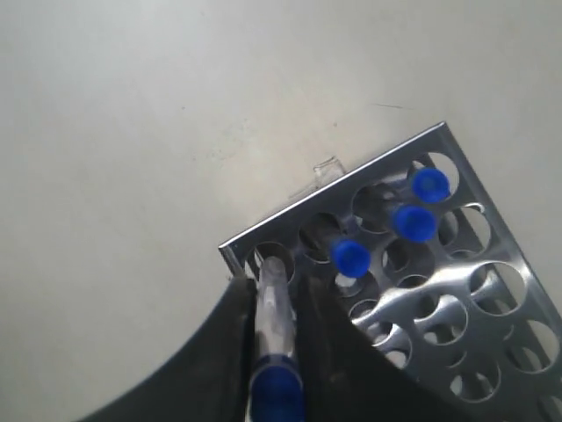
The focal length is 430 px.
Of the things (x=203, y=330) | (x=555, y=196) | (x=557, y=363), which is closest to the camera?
(x=203, y=330)

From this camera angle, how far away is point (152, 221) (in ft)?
0.89

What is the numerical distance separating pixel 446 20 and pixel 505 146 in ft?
0.28

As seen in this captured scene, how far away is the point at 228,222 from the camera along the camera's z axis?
0.27 metres

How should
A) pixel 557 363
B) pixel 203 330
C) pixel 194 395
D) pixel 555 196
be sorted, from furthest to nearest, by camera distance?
pixel 555 196, pixel 557 363, pixel 203 330, pixel 194 395

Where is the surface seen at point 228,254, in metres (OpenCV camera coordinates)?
(-0.021, 0.025, 0.181)

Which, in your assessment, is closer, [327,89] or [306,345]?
[306,345]

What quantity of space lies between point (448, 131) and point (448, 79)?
0.10 m

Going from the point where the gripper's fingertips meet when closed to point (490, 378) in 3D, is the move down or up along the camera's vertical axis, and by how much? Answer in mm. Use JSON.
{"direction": "down", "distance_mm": 42}

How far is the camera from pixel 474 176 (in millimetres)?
178

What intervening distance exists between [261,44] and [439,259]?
6.75 inches

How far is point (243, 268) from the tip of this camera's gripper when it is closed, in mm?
62

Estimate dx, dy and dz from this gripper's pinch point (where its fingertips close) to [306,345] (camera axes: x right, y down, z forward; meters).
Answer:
(0.006, 0.002, -0.025)

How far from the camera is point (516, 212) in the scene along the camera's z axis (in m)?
0.26

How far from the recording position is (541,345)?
0.17 meters

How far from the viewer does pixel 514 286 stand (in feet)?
0.58

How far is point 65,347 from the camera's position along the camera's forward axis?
271 mm

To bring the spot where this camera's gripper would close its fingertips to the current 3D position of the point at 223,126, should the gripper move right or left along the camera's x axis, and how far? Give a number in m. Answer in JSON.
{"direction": "left", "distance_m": 0.035}

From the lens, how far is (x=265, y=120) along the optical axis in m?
0.27

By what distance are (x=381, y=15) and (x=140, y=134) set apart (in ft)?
0.55

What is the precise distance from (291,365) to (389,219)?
0.326 feet

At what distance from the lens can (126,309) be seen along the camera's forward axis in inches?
10.63

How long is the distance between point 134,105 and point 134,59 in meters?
0.03

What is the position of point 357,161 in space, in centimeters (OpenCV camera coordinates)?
(4.8, -2.0, 26.6)

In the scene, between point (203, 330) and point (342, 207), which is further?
point (342, 207)

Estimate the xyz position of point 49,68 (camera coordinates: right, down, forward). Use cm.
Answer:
(-14.7, -8.0, 27.9)

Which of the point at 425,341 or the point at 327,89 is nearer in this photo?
the point at 425,341
